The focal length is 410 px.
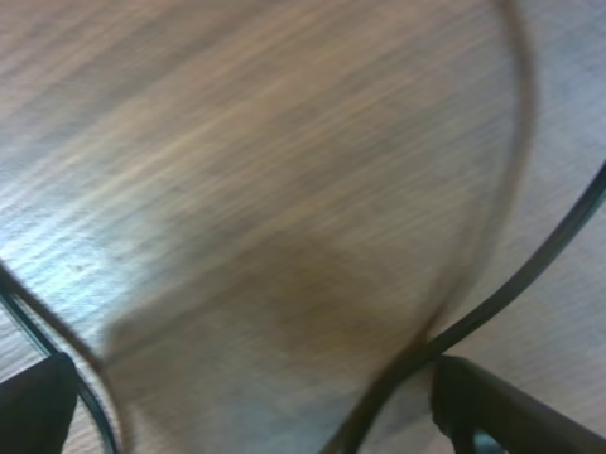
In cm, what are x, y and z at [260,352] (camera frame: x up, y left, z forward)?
(-3.2, 1.1, 10.3)

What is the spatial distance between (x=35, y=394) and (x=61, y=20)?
86 mm

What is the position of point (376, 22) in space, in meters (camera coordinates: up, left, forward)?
(0.047, -0.017, 0.096)

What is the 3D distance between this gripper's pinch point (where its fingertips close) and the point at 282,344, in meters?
0.01

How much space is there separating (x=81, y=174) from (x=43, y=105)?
0.02 meters

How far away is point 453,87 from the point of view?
0.10 meters

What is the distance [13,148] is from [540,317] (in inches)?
5.37

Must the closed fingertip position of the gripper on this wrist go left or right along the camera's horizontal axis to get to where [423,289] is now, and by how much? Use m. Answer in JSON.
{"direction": "right", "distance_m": 0.039}

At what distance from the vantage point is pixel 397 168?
99 millimetres

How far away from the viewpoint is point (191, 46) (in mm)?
95

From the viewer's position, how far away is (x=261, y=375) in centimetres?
10.3

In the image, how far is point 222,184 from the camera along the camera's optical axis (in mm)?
99

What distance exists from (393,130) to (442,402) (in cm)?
6.4

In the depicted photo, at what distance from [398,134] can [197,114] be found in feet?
0.16

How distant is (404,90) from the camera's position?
9.7cm

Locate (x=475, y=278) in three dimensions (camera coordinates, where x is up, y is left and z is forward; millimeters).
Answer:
(-12, -41, 102)

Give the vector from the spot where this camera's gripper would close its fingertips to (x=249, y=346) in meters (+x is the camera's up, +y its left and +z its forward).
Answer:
(0.004, 0.004, 0.008)

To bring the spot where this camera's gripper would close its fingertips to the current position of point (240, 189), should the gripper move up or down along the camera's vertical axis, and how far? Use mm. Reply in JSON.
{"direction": "up", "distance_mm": 44}

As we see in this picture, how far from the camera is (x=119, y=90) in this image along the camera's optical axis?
0.10m

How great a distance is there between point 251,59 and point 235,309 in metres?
0.06

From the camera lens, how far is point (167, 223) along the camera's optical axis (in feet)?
0.33

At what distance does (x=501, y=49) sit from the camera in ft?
0.32
